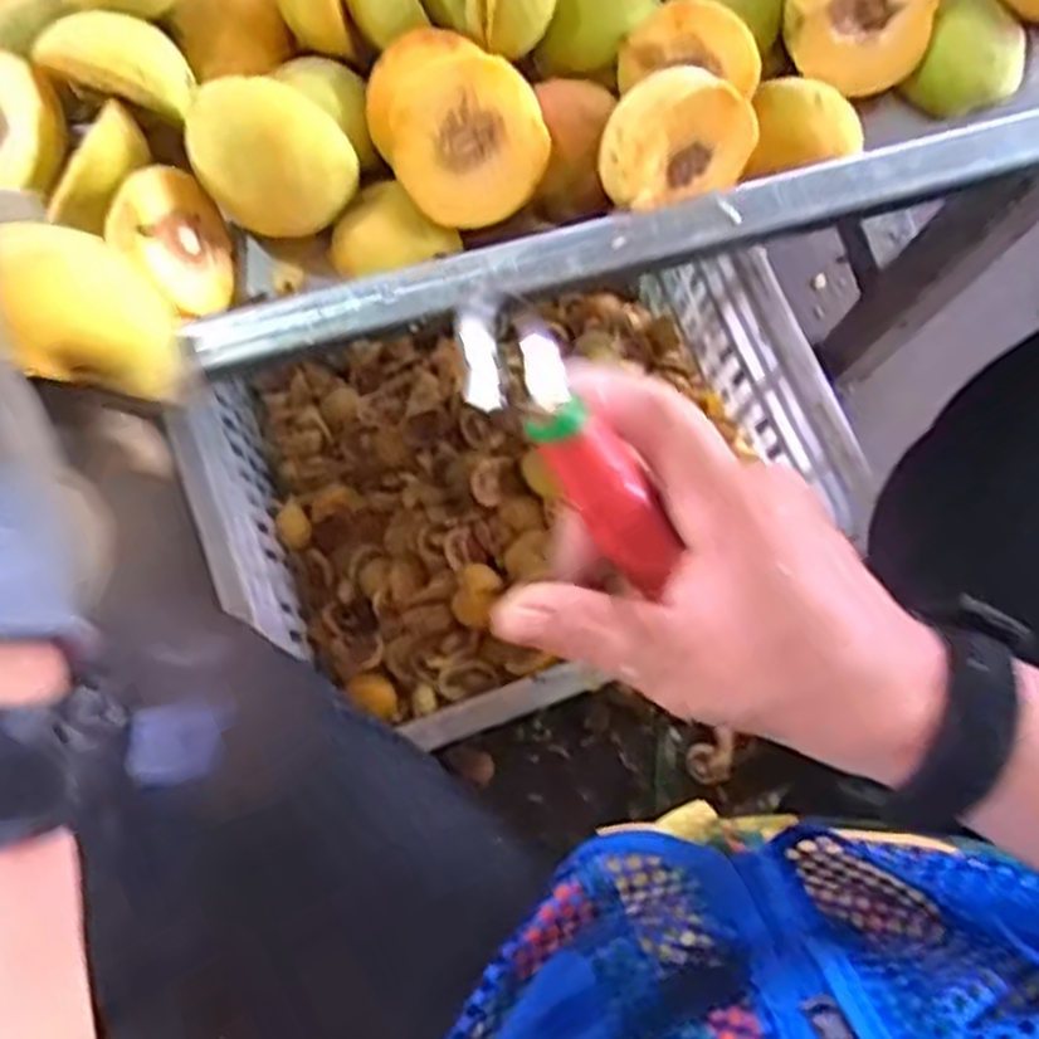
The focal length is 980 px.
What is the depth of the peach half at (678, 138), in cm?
39.1
